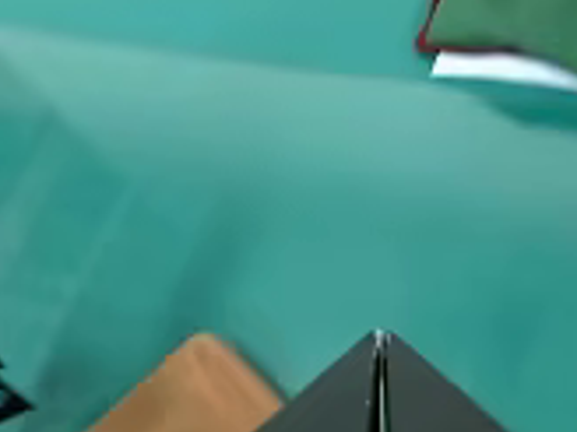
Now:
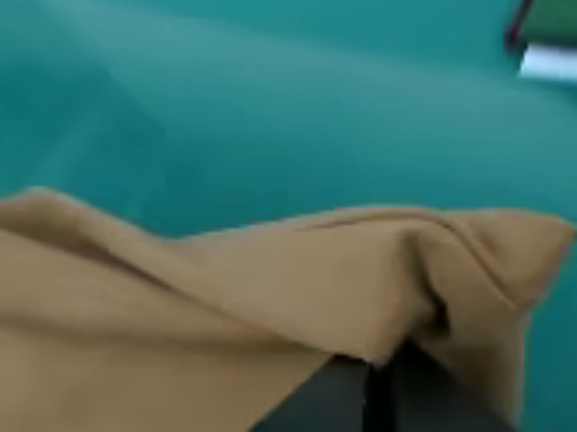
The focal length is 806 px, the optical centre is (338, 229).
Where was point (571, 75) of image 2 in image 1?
[480, 75]
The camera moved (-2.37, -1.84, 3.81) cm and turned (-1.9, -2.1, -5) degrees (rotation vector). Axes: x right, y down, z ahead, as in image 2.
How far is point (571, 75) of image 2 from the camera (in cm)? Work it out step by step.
In image 1: (480, 75)
Lens distortion: small
With the camera's turn undone = (480, 75) rotated by (1.9, 2.1, 5) degrees = (526, 60)
Shift in x = 526 - 571 = -45 px
Pixels from centre = 526 - 338 = 188 px
Depth = (focal length * move right - pixels from centre * move ahead) / shift = (806 * (-2.37) - 188 * 3.81) / (-45) = (-1910.22 - 716.28) / (-45) = -2626.5 / (-45) = 58.4 cm
